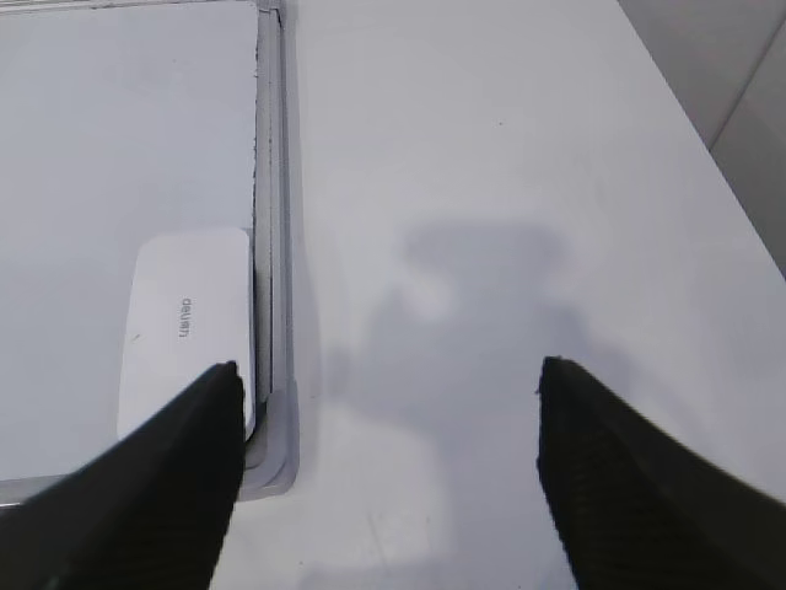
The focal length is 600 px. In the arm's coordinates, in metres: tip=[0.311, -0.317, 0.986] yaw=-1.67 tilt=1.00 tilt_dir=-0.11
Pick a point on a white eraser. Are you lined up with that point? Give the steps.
White eraser: at (192, 289)
Spot straight below the gripper: (374, 553)
Gap right in the image: about -0.098 m
Gap up in the image: about 0.125 m
Image right, in the arm's axes = (cos(yaw), sin(yaw)) = (cos(-1.67), sin(-1.67)) = (-0.099, -0.995)
Image up, in the arm's axes = (-sin(yaw), cos(yaw)) = (0.995, -0.099)
Move = gap right * image right + gap up * image up = -0.098 * (-0.099, -0.995) + 0.125 * (0.995, -0.099) = (0.134, 0.085) m
New position = tip + move = (0.311, -0.317) + (0.134, 0.085) = (0.445, -0.232) m
Length of the move = sqrt(0.134^2 + 0.085^2) = 0.159 m
Lined up (within 0.02 m)? 0.159 >= 0.02, so no
